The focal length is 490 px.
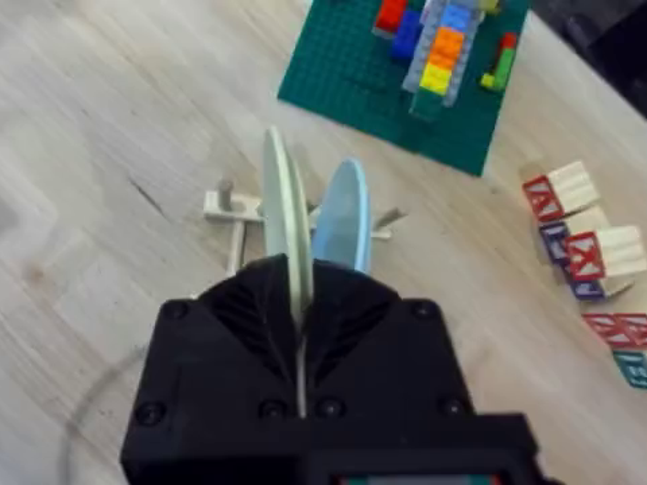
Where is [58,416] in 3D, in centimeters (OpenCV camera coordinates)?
(-16.2, 10.7, 29.3)

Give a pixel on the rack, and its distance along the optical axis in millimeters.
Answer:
(250, 214), 322 millimeters

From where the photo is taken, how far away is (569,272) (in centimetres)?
36.7

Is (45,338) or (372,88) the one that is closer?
(45,338)

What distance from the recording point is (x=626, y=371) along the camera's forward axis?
0.369 meters

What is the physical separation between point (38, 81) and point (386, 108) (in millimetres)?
241

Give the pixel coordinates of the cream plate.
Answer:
(289, 236)

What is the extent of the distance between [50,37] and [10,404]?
241 millimetres

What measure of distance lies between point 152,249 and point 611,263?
290 mm

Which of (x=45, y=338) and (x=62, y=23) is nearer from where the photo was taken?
(x=45, y=338)

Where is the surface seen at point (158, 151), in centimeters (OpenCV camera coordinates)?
(-11.2, -6.2, 32.8)

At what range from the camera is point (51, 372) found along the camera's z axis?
0.970ft

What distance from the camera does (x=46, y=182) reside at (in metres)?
0.310

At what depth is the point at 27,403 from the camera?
291 millimetres

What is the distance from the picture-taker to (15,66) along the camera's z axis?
31.6cm

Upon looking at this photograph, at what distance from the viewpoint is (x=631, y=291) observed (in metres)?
0.342

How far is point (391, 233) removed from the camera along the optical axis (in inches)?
13.90

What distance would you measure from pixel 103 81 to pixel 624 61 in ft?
4.518

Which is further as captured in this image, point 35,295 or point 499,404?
point 499,404
